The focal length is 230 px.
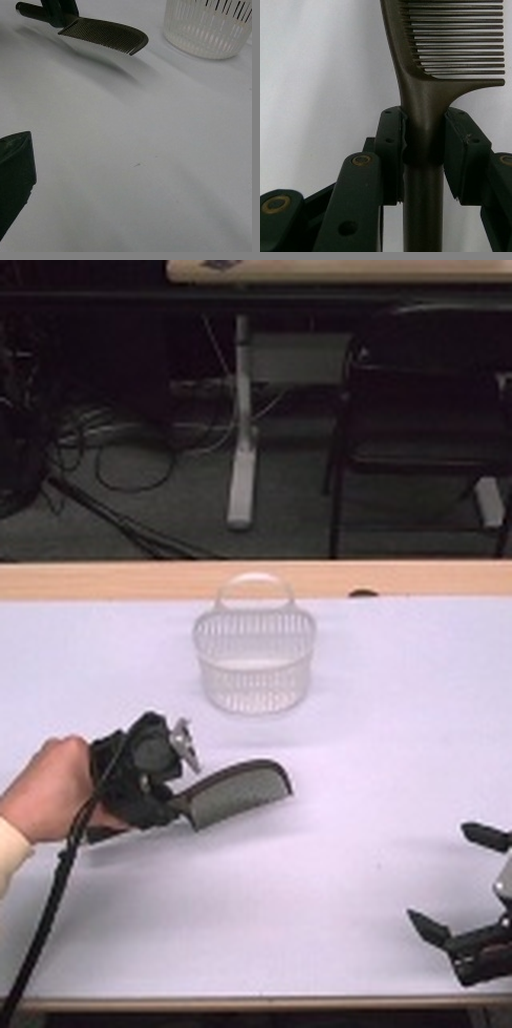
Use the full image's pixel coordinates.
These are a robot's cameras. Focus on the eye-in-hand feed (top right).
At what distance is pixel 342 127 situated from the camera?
0.449 feet

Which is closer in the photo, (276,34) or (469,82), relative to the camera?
(469,82)

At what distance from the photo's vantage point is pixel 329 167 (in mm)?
140

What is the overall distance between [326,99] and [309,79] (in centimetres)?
1.6

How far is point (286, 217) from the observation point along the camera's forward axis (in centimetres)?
5.7

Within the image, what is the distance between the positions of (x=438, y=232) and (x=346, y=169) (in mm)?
58

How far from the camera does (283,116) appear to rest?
0.14m

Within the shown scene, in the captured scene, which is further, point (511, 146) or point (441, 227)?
point (511, 146)

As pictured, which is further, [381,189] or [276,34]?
[276,34]

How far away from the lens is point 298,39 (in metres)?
0.14

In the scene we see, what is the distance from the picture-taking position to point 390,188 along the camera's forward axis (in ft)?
0.26

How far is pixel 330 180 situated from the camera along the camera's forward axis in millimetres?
140

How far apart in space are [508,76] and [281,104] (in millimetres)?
133

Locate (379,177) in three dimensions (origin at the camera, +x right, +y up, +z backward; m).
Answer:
(-0.002, -0.015, -0.066)

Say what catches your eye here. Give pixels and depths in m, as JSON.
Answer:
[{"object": "comb", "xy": [447, 47], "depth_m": 0.085}]

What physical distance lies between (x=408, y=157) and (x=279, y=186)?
0.09 m

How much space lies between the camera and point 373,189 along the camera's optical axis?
0.06 m

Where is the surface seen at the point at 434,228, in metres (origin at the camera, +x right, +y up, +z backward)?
(0.022, -0.045, -0.098)
